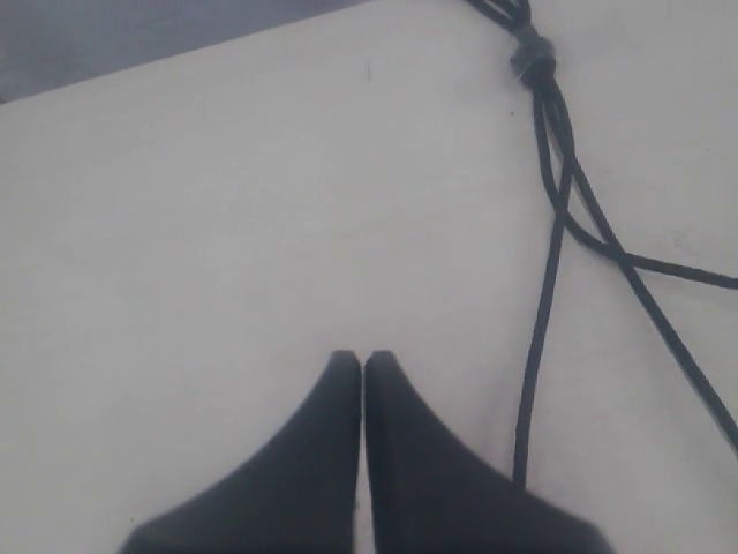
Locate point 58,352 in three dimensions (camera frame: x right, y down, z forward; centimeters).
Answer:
(-20.2, 6.6, 37.6)

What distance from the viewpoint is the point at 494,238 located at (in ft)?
1.232

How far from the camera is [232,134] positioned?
1.482 feet

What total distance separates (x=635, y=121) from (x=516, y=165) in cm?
9.0

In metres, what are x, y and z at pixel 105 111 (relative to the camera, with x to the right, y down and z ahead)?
(-0.220, -0.118, 0.483)

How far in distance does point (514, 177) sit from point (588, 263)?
0.262 feet

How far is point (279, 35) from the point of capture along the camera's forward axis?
50.2 cm

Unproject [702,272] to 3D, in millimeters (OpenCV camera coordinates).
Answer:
(198, 13, 339)

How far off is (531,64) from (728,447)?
0.906 ft

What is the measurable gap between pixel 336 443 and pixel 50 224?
425 millimetres

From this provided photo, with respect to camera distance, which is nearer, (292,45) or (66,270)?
(66,270)

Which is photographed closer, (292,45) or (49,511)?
(49,511)

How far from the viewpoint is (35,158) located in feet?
1.530

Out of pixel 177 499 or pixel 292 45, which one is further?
pixel 292 45

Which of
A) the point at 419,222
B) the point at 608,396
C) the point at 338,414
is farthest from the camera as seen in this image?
the point at 419,222

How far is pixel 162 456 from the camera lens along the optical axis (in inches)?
13.17

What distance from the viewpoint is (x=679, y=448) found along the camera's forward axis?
30.0 cm

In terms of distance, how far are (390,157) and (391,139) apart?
1.7 cm

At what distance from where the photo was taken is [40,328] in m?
0.386

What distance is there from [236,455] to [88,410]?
10.2 cm

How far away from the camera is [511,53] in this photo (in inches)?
17.85

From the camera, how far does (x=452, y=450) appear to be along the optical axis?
78 mm

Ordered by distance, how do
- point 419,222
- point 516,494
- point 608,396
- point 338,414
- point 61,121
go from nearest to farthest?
point 516,494 < point 338,414 < point 608,396 < point 419,222 < point 61,121
